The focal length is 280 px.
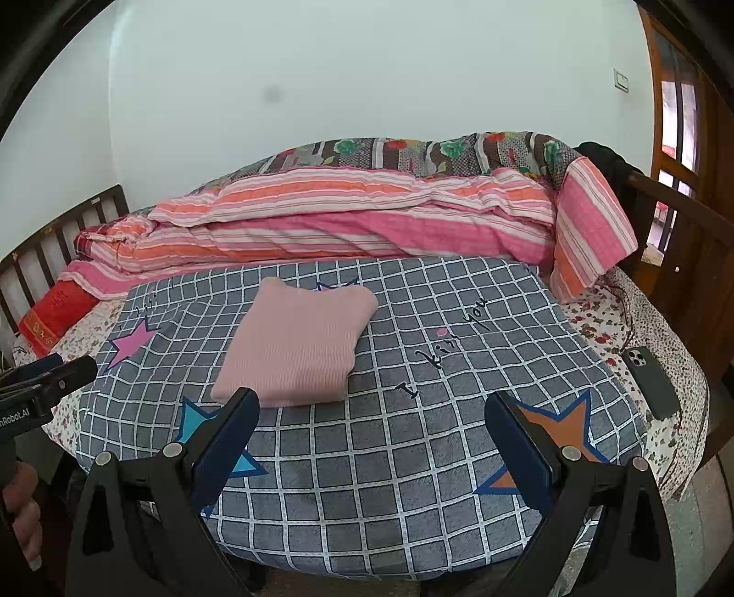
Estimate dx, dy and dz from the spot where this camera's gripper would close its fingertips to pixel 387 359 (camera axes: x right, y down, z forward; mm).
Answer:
(20, 28, 261)

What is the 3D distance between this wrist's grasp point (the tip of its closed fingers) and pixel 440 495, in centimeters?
20.4

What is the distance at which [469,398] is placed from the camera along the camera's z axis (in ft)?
1.045

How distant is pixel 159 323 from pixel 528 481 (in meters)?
0.675

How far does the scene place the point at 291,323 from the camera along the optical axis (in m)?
0.406

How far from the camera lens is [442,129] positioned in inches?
25.70

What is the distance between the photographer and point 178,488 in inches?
1.90

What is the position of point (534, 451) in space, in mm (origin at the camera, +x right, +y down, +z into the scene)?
(49, 42, 68)

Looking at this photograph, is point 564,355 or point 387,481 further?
point 564,355

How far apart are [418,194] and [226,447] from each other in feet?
1.964

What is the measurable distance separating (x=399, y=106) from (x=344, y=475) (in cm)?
83.6

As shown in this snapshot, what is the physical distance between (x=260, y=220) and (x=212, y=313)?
24.1cm

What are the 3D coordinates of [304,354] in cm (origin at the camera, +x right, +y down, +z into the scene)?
(-8.3, 5.1, 33.6)

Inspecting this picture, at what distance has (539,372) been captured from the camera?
13.43 inches

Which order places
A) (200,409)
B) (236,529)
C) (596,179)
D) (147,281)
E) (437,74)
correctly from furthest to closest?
(147,281) > (437,74) > (596,179) > (200,409) > (236,529)

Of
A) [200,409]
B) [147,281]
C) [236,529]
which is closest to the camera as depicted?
[236,529]

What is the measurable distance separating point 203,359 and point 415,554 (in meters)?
0.417

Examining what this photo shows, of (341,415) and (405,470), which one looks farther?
(341,415)

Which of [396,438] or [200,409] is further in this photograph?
[200,409]

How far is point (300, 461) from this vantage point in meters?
0.277

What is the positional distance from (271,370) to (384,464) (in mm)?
169

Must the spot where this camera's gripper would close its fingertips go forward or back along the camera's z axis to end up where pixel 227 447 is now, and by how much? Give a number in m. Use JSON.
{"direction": "back", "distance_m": 0.051}

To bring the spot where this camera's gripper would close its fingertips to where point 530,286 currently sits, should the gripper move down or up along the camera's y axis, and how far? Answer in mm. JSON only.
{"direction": "up", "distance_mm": 89}

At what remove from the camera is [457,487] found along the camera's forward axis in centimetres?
24.7

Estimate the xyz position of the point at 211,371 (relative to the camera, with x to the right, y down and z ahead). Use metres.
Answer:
(-0.251, 0.091, 0.384)

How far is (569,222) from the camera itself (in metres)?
0.450

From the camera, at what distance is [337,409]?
1.060ft
